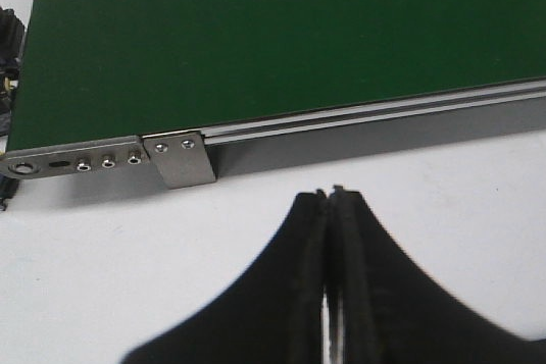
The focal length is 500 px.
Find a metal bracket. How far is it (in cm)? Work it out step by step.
Position in the image: (178, 153)
Edge pixels: (153, 163), (207, 154)
Span in pixels = √((207 − 153)² + (163 − 154)²) = 55 px
Actual span ≈ 3.4 cm
Depth = focal length × actual span ÷ span in pixels = 500 × 3.4 ÷ 55 = 30.9 cm
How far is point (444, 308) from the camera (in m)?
0.071
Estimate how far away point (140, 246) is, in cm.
33.3
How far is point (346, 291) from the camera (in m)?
0.080
